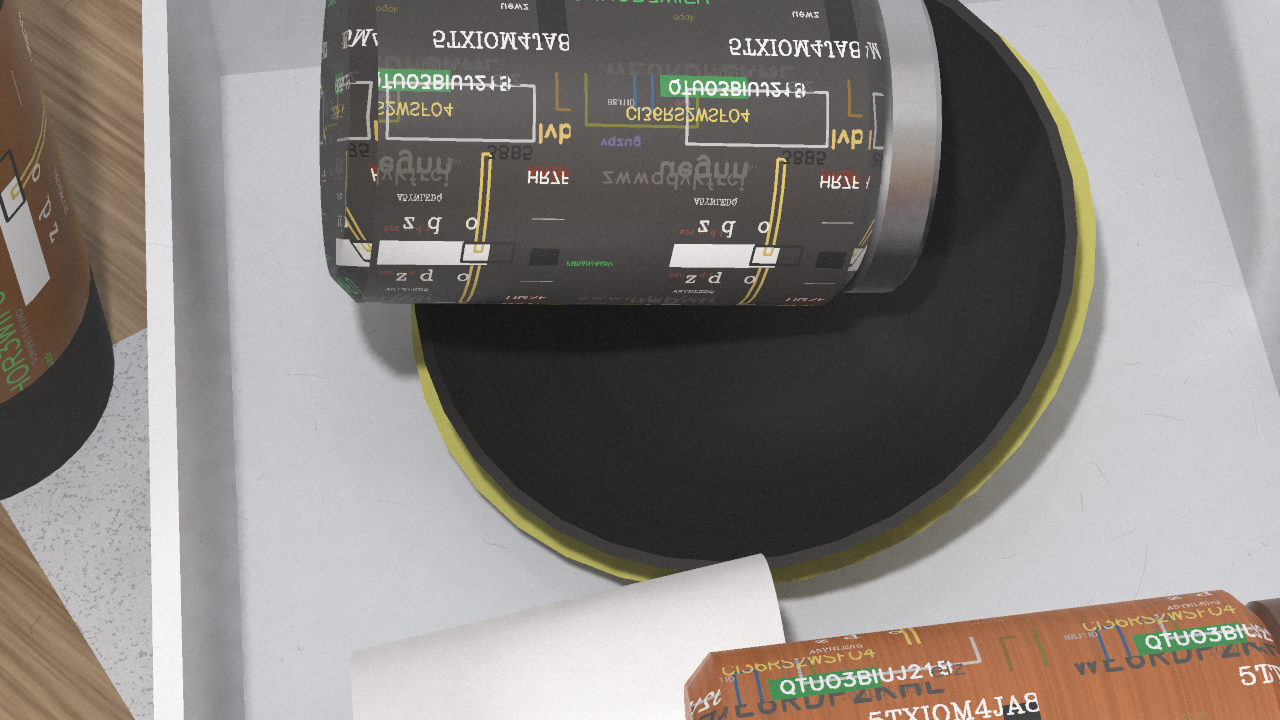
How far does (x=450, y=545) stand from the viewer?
2.467 ft

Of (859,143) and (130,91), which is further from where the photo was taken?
(130,91)

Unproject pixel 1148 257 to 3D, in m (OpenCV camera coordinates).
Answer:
(0.146, -0.029, 0.806)

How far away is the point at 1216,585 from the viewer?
2.432ft

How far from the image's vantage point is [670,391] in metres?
0.756

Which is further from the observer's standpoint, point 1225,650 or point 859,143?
point 859,143

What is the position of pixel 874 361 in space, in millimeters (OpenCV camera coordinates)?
(62, 0, 745)

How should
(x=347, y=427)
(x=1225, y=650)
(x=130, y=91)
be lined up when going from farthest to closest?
1. (x=130, y=91)
2. (x=347, y=427)
3. (x=1225, y=650)

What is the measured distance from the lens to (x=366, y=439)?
773 mm

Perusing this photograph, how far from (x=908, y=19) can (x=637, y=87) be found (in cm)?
7.4

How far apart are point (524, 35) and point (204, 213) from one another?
13.3 centimetres

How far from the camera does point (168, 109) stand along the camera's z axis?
689 millimetres

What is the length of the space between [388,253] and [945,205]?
165mm

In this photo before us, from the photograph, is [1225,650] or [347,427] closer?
[1225,650]

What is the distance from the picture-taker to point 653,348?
2.497 ft

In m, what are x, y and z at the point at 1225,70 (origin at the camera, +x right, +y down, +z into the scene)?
(0.166, -0.082, 0.797)

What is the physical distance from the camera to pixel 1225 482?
2.494 feet

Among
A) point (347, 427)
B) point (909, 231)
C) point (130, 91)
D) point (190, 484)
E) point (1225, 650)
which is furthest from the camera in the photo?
point (130, 91)

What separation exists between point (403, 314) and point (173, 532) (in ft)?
0.627

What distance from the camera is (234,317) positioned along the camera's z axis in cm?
79.8

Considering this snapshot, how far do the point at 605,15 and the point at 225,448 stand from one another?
0.539ft

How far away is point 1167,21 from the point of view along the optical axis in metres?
0.855

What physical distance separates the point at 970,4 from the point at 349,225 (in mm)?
272
